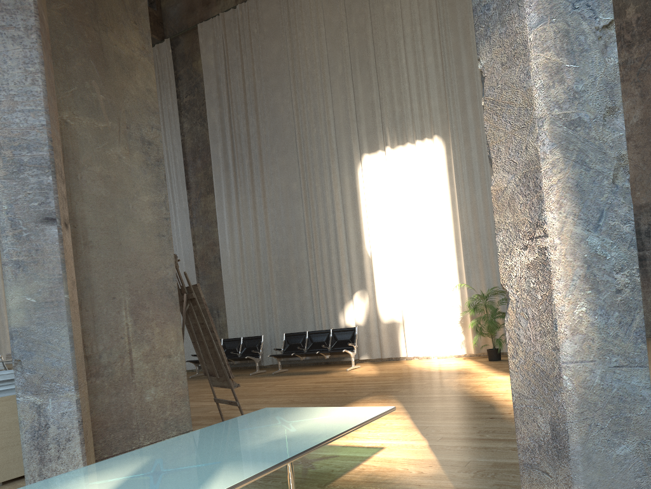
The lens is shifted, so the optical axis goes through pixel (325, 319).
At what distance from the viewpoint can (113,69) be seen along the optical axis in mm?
4570

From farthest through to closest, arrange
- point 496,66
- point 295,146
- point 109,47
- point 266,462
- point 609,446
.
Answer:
point 295,146
point 109,47
point 266,462
point 496,66
point 609,446

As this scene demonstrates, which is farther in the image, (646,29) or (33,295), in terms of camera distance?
(646,29)

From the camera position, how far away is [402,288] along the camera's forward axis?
11543 mm

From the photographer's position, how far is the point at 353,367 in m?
11.1

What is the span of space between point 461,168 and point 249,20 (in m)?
6.46

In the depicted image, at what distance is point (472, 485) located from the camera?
3.38m

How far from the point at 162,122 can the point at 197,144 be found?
1240 millimetres

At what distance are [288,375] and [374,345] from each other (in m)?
2.02

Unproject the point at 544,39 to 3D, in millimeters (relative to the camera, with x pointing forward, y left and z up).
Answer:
(1707, -669, 855)

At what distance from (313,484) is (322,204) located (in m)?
9.50

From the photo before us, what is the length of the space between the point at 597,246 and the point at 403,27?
11092 mm

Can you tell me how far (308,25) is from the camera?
40.6 feet

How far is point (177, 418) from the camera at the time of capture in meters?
4.84

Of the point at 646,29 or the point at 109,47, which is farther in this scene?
the point at 646,29

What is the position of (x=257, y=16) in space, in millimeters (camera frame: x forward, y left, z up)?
(13030, 1594, 7078)

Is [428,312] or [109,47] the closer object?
[109,47]

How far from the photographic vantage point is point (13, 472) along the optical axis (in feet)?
15.3

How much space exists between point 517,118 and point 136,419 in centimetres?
370

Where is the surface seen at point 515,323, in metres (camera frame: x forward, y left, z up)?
(1.94, -0.66, -0.01)

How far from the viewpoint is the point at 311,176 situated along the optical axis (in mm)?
12589

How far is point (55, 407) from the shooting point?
315 centimetres

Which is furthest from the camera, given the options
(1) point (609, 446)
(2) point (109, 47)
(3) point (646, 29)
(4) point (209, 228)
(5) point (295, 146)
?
(4) point (209, 228)
